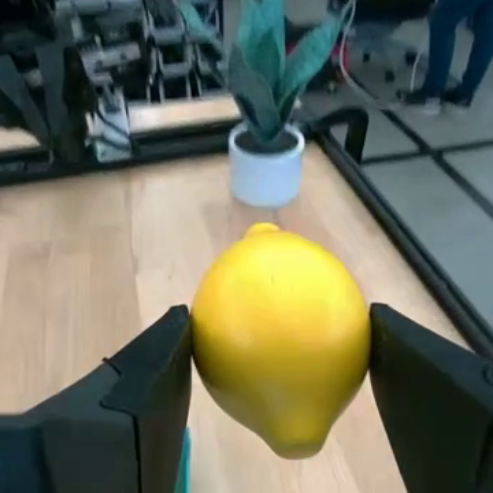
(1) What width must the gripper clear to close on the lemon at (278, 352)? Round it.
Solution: about 0.04 meters
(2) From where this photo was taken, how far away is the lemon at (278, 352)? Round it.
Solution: about 0.09 meters
